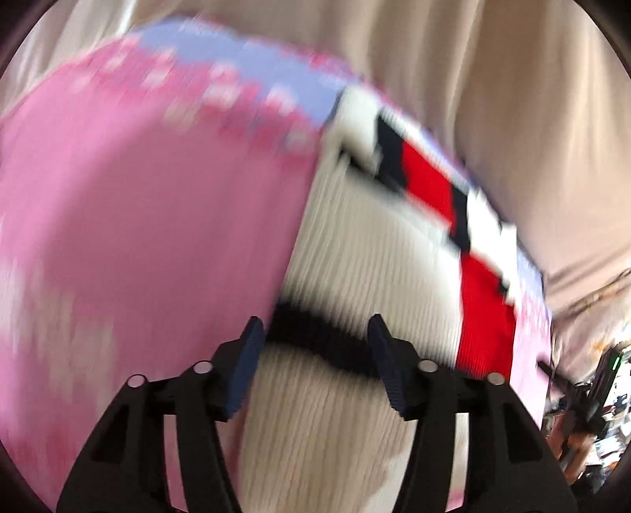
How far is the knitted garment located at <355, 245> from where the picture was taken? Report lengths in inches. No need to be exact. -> 9
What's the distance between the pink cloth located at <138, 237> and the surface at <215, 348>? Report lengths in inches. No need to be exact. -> 4
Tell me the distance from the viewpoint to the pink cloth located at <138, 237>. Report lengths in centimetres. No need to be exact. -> 14
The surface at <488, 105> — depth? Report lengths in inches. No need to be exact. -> 12
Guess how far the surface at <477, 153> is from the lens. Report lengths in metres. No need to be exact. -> 0.41
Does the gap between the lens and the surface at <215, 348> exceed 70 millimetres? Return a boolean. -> True
